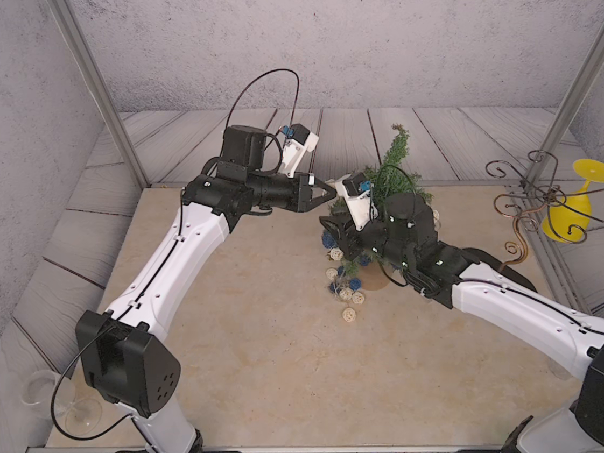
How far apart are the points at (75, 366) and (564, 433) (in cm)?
92.4
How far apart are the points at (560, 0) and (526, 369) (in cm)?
80.2
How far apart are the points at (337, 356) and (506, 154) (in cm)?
77.2
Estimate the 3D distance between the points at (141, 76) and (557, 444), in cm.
110.3
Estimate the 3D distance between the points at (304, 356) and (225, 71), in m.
0.703
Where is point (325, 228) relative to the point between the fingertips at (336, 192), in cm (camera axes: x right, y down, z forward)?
-1.9, 6.5, 0.7
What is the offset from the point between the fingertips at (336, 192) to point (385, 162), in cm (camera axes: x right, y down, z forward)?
9.2, -5.6, 1.0
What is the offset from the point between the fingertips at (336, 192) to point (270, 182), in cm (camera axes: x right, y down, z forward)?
-11.1, -1.3, -8.5
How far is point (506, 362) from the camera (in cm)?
89.1
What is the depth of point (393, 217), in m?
0.594
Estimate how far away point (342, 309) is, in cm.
95.8
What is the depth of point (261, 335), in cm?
93.3
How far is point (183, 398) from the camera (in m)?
0.839
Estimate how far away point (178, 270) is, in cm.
49.4
